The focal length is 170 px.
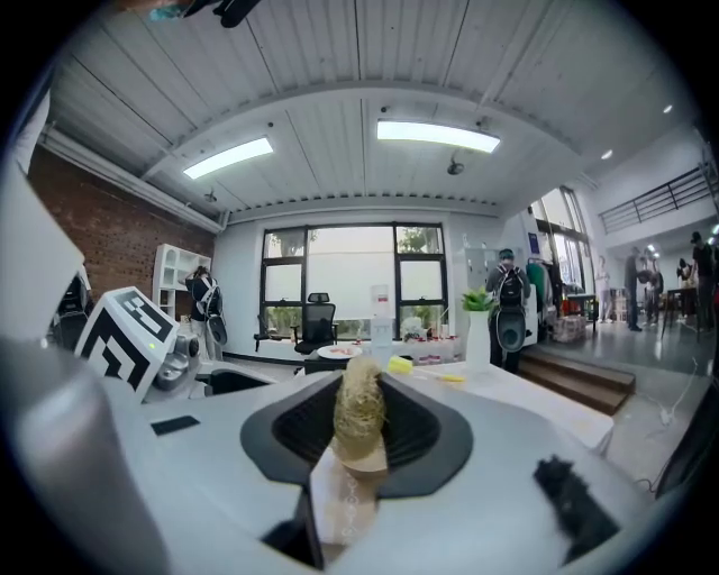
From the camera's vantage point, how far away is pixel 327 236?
305.1 cm

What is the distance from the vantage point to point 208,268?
250.9cm

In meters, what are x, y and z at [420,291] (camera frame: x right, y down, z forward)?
(1.045, 0.033, 2.958)

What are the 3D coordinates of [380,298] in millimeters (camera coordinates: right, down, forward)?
(254, 124, 2423)

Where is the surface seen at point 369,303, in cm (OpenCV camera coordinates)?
(11.1, 24.8, 293.0)

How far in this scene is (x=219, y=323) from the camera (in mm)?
2050

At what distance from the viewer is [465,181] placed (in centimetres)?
219.0

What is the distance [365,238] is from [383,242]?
0.336 metres

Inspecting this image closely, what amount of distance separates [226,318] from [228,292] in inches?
19.42

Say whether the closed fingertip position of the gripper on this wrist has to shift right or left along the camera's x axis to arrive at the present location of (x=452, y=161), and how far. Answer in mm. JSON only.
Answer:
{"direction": "right", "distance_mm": 1040}

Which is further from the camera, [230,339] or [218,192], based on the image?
[230,339]

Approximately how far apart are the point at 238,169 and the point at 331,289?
2373mm

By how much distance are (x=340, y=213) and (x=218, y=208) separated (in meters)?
2.424

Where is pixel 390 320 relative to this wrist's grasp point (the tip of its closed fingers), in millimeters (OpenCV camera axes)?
(396, 384, 2232)

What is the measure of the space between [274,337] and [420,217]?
11.476ft

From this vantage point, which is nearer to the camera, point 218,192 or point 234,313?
point 218,192

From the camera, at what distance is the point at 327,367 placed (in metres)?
0.494

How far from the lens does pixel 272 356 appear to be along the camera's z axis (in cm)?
265.4

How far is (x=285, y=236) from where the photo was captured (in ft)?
10.053

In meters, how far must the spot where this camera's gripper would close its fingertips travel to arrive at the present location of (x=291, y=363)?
3.043

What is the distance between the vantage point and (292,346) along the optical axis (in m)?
2.666

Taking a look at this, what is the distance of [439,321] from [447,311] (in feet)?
0.763

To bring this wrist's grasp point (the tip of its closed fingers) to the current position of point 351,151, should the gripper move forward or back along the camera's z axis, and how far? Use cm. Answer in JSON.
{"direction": "forward", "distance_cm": 163.8}

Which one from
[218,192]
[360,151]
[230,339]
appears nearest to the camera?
[360,151]

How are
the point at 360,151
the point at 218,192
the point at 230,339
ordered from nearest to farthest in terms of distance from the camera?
the point at 360,151, the point at 218,192, the point at 230,339

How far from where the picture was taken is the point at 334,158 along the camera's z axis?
186.3cm

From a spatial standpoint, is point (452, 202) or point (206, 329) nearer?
point (206, 329)
